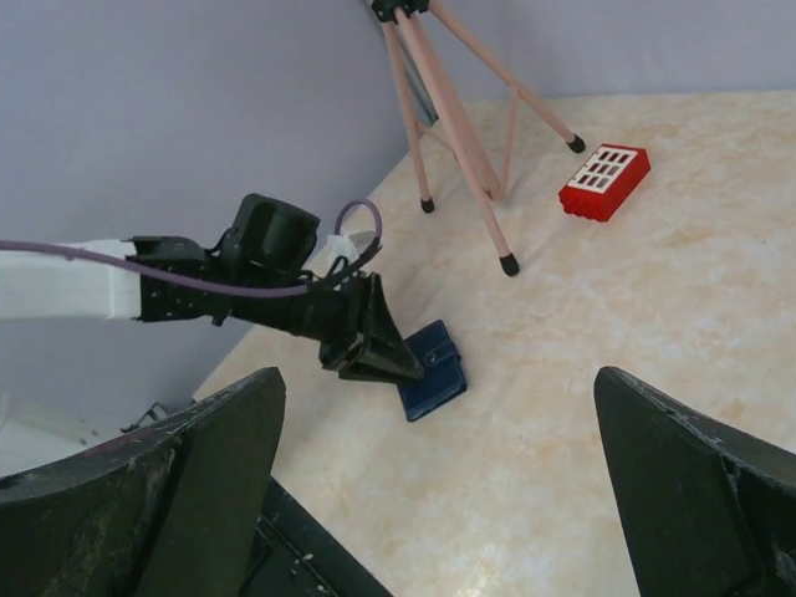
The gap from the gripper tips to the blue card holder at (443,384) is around 430 millimeters.
